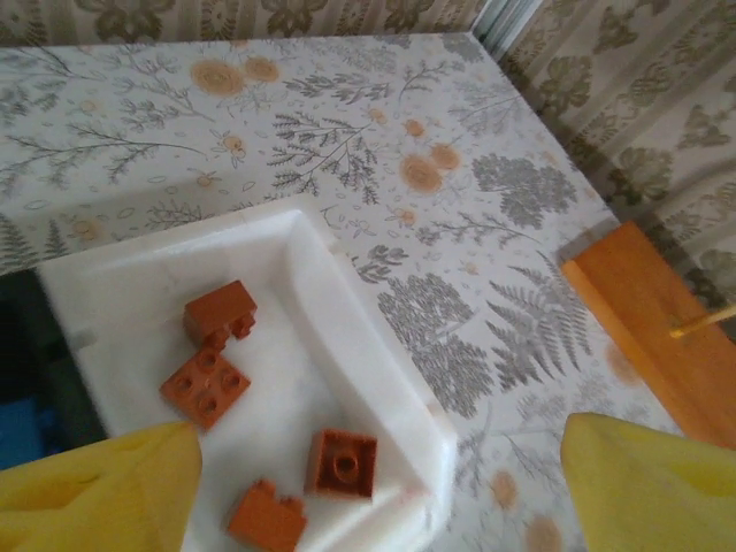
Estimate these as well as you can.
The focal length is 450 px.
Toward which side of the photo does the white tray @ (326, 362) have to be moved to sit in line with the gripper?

Right.

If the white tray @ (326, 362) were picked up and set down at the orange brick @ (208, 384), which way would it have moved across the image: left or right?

Left.

